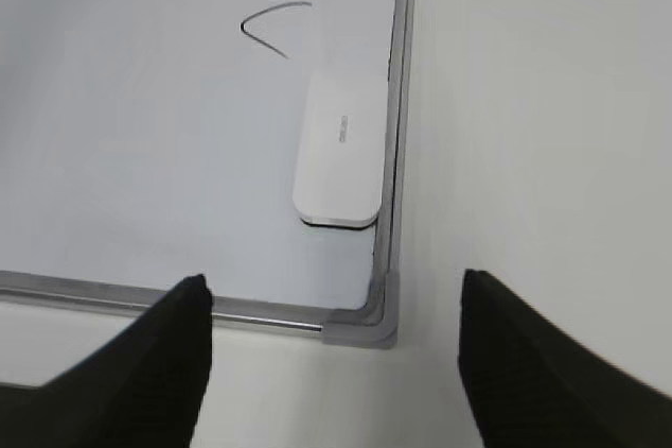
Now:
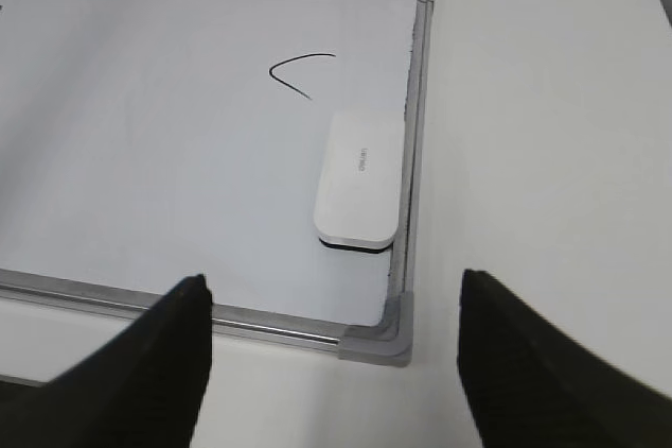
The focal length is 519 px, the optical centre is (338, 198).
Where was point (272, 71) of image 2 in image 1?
[244, 26]
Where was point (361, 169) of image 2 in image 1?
[342, 140]
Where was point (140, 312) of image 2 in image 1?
[115, 304]
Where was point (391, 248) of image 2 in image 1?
[375, 225]
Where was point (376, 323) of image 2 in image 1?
[360, 306]
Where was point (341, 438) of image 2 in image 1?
[328, 427]
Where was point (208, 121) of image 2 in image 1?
[176, 88]
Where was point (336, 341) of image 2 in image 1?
[319, 328]
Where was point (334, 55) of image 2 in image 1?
[311, 4]
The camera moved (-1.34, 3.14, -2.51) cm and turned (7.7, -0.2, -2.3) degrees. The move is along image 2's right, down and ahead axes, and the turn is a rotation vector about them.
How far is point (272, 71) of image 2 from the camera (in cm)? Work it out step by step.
Same point in image 1: (244, 26)
Lens distortion: small
Corrected for the turn = (244, 26) rotated by (-7.7, 0.2, 2.3) degrees = (254, 97)
Disparity in y = 97 - 71 = 26 px
Pixels from centre = 97 - 198 = -101 px
Depth = (focal length · move down - pixels from centre · move ahead) / disparity = (519 · 3.14 - (-101) · (-2.51)) / 26 = (1629.66 - 253.51) / 26 = 1376.15 / 26 = 52.9 cm
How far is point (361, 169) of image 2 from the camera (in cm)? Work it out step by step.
Same point in image 1: (342, 140)
Lens distortion: small
Corrected for the turn = (342, 140) rotated by (-7.7, 0.2, 2.3) degrees = (345, 210)
Disparity in y = 210 - 169 = 41 px
Pixels from centre = 210 - 198 = 12 px
Depth = (focal length · move down - pixels from centre · move ahead) / disparity = (519 · 3.14 - 12 · (-2.51)) / 41 = (1629.66 - (-30.12)) / 41 = 1659.78 / 41 = 40.5 cm
